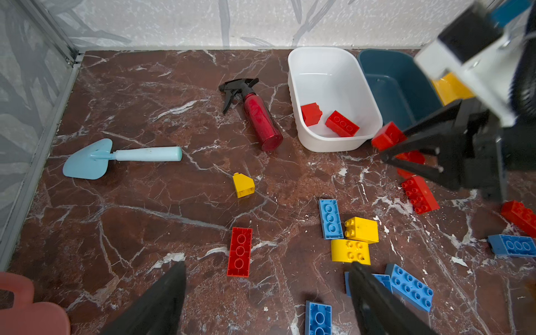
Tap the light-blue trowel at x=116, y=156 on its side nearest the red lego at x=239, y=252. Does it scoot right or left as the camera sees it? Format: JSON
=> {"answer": "left"}
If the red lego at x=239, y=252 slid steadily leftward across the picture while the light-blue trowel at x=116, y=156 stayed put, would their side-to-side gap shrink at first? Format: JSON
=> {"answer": "yes"}
